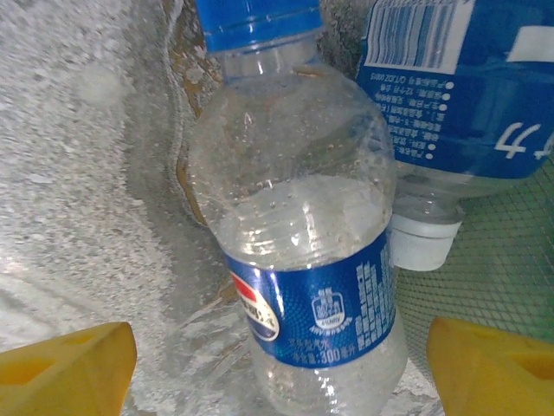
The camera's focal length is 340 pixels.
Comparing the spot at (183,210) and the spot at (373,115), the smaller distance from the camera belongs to the spot at (373,115).
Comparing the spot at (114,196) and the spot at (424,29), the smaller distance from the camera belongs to the spot at (424,29).
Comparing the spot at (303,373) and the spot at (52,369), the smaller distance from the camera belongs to the spot at (52,369).
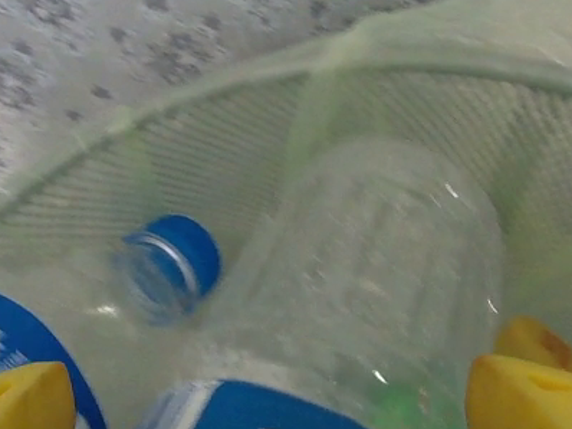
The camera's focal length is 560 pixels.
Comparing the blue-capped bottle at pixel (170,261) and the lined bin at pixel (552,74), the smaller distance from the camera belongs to the lined bin.
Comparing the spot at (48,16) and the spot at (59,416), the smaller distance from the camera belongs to the spot at (59,416).
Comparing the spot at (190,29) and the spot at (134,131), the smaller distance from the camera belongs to the spot at (134,131).
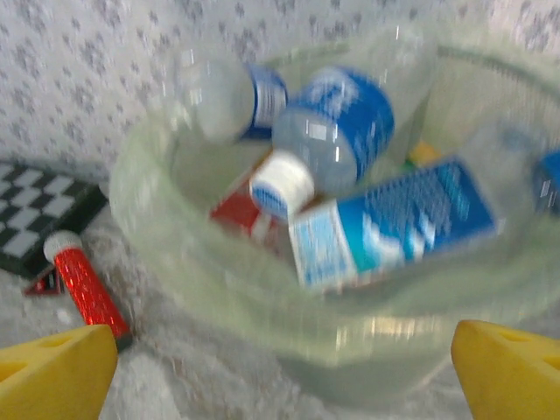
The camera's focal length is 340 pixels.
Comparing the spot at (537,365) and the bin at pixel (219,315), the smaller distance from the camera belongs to the spot at (537,365).
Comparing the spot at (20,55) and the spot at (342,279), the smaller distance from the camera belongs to the spot at (342,279).
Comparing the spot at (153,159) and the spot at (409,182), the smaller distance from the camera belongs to the spot at (409,182).
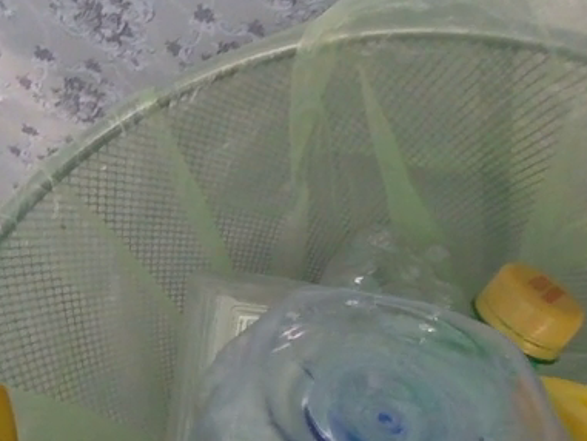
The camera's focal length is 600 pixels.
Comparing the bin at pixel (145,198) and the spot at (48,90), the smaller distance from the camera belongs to the bin at pixel (145,198).
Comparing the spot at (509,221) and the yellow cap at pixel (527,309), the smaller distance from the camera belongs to the yellow cap at pixel (527,309).
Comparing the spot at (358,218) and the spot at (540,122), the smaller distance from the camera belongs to the spot at (540,122).
